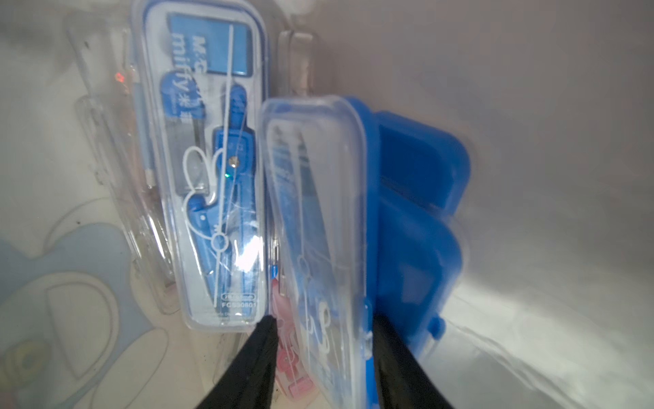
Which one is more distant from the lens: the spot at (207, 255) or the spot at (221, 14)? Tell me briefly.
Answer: The spot at (207, 255), by depth.
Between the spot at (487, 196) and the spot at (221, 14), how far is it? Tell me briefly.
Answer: The distance is about 13.4 cm.
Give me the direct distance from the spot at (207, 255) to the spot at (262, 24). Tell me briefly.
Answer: That's roughly 11.2 cm.
